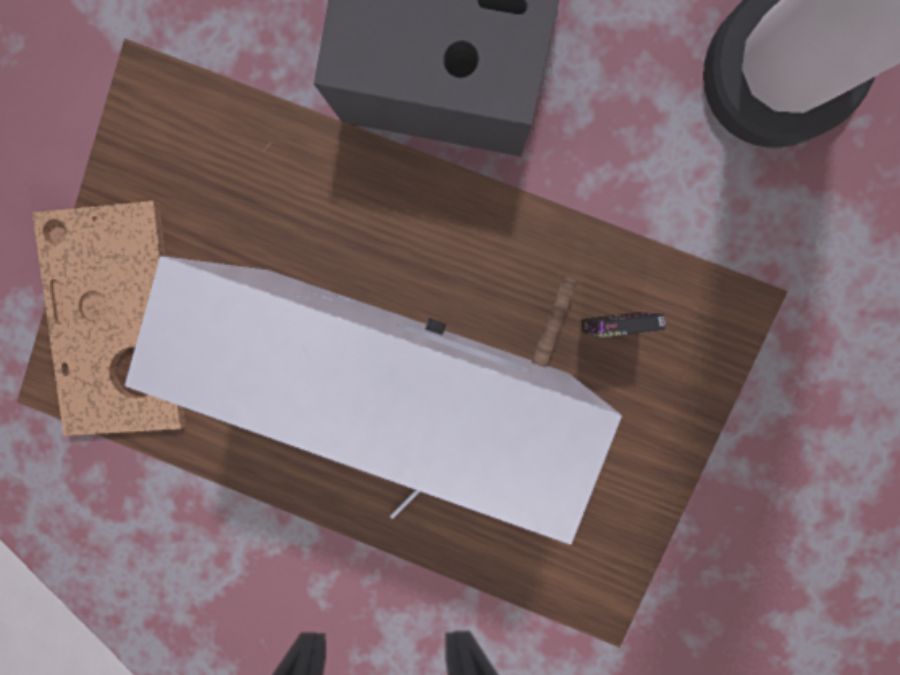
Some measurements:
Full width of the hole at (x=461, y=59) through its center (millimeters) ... 18 mm
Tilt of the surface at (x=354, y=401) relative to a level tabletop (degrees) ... 0°
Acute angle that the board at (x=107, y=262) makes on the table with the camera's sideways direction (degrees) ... 86°
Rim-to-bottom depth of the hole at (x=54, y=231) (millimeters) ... 7 mm
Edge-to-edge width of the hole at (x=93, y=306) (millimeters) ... 21 mm
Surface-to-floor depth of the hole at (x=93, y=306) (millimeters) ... 4 mm
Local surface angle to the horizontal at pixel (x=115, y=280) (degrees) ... 0°
